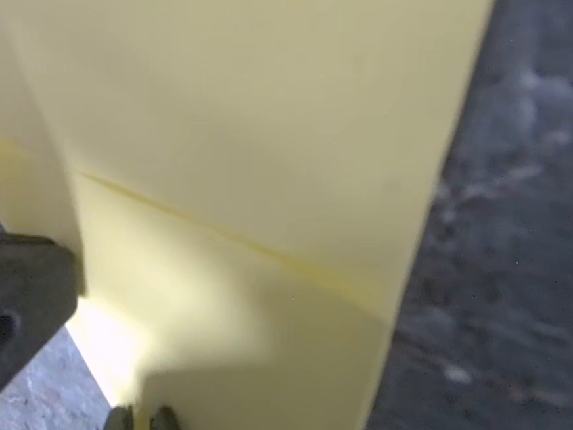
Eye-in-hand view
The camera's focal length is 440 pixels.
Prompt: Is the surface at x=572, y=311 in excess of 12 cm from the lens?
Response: No

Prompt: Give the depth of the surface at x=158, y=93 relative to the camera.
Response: 6.9 cm

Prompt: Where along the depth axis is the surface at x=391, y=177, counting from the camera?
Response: 6.5 cm

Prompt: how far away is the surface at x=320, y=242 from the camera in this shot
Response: 7.0 cm

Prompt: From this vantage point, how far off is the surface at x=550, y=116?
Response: 5.8 cm

